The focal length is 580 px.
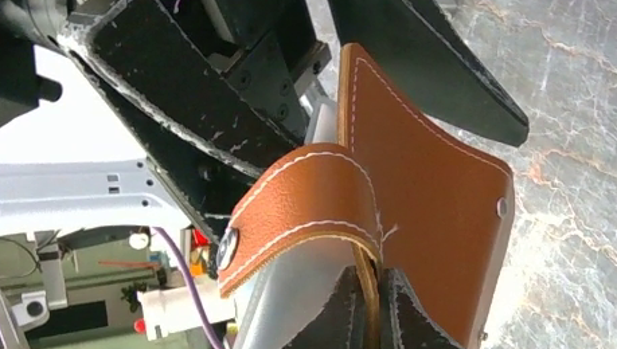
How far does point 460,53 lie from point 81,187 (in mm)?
392

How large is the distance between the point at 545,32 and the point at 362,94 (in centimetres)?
20.4

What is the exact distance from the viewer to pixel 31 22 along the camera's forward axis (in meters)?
0.215

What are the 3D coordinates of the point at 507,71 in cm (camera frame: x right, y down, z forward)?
(11.9, -6.2, 33.9)

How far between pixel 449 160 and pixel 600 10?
0.165 m

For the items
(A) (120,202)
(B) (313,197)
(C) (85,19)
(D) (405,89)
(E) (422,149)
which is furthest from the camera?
(A) (120,202)

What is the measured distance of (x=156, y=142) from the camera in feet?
0.545

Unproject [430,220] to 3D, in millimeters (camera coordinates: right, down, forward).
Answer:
(34, 13, 159)

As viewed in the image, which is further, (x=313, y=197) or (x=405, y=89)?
(x=405, y=89)

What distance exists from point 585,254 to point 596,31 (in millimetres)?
114

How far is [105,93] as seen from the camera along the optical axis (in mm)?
147

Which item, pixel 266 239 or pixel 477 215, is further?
pixel 477 215

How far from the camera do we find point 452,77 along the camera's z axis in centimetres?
19.8

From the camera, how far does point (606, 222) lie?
274 millimetres

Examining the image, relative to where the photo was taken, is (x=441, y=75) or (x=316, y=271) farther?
(x=441, y=75)

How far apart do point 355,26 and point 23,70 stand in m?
0.140

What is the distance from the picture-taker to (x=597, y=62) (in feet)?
0.901

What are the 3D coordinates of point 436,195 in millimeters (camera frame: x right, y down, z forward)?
(36, 6, 160)

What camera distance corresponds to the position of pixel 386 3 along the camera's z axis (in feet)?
0.627

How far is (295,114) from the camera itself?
222mm

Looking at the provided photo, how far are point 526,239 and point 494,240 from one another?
0.175 metres

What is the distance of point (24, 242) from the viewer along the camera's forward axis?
0.920m

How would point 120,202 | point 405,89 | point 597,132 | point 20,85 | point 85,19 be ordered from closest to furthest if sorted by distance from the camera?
point 85,19, point 405,89, point 20,85, point 597,132, point 120,202
